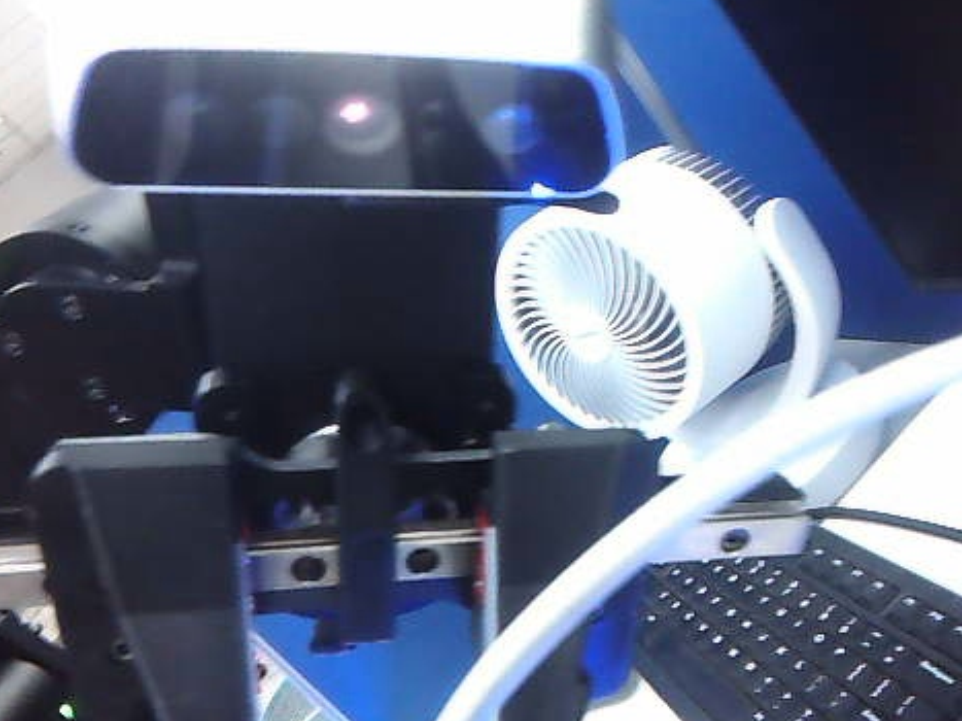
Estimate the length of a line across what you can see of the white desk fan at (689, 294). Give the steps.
Real span: about 24.5 cm
Edge pixels: (531, 384), (809, 227)
Span in the image = sqrt((809 - 531)^2 + (384 - 227)^2) = 319 px
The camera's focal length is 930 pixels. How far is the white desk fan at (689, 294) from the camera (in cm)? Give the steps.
Distance from the camera = focal length * real span / span in the image = 930 * 24.5 / 319 = 71.4 cm
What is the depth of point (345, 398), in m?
0.162
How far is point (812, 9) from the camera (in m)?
0.421
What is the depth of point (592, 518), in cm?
14.8
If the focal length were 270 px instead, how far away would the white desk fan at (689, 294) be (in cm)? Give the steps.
Distance from the camera = focal length * real span / span in the image = 270 * 24.5 / 319 = 20.7 cm
